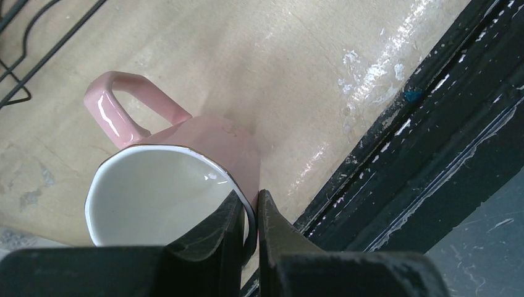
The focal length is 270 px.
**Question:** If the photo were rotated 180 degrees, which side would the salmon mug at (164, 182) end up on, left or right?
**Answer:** right

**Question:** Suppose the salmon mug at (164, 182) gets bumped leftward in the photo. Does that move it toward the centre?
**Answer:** no

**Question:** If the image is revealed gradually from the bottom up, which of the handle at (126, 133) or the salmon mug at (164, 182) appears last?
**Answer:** the handle

